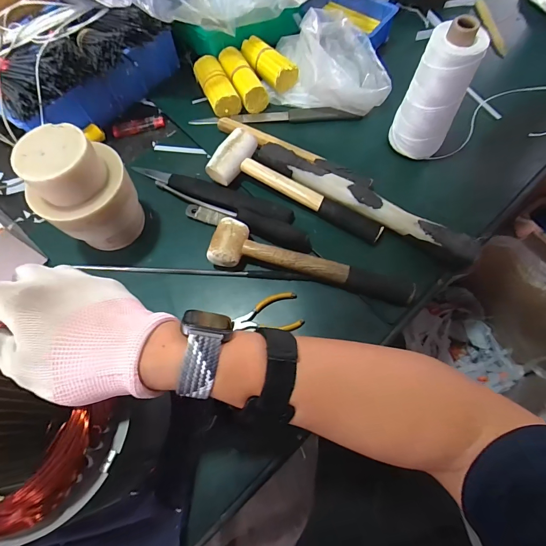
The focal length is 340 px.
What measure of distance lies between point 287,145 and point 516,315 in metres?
0.783

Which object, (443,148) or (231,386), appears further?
(443,148)

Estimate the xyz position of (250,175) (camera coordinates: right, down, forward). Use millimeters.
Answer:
(-33, -142, 489)

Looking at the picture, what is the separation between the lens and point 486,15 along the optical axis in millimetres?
656

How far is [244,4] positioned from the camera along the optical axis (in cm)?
54.0

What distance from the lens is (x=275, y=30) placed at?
2.071ft

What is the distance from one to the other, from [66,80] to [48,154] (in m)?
0.196

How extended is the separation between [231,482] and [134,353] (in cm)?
23.7

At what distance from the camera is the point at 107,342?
0.687 ft

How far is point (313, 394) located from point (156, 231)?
33.4 cm

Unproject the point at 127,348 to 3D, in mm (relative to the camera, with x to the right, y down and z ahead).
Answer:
(-90, 47, 209)

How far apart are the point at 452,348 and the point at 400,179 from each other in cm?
61.6

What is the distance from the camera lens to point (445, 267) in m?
0.441

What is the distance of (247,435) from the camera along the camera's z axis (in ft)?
1.204

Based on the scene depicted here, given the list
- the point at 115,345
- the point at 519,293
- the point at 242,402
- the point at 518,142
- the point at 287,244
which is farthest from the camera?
the point at 519,293

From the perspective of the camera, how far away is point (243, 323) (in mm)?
422

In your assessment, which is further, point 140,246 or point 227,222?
point 140,246

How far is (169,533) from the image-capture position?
0.329m

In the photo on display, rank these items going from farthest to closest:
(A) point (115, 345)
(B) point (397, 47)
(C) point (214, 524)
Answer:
(B) point (397, 47) → (C) point (214, 524) → (A) point (115, 345)

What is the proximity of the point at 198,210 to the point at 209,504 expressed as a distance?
0.362 m

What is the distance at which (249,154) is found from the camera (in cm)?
49.8

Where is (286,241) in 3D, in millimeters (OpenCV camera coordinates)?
(18, -42, 453)

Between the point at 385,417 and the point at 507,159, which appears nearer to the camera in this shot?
the point at 385,417
